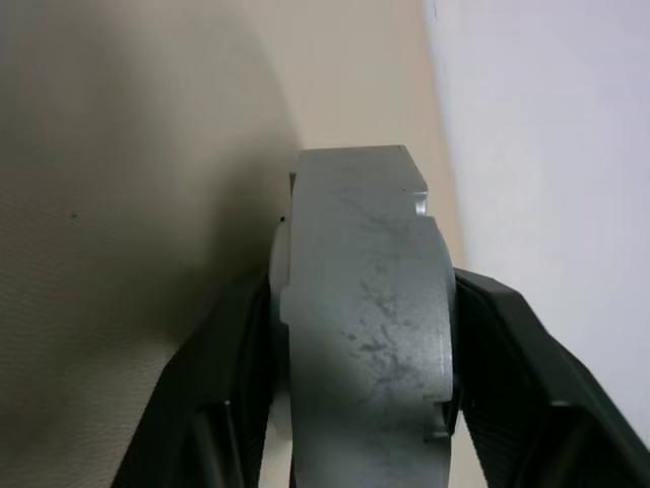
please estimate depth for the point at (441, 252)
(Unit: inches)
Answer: Maybe 2.9 inches.
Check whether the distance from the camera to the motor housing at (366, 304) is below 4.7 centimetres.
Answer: No.
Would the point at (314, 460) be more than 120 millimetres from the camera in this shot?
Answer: No.
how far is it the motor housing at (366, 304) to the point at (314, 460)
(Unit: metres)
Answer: roughly 0.029 metres
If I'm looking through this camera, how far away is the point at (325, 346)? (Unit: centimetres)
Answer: The camera is 6.8 centimetres from the point at (325, 346).
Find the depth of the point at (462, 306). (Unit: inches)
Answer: Roughly 3.1 inches.
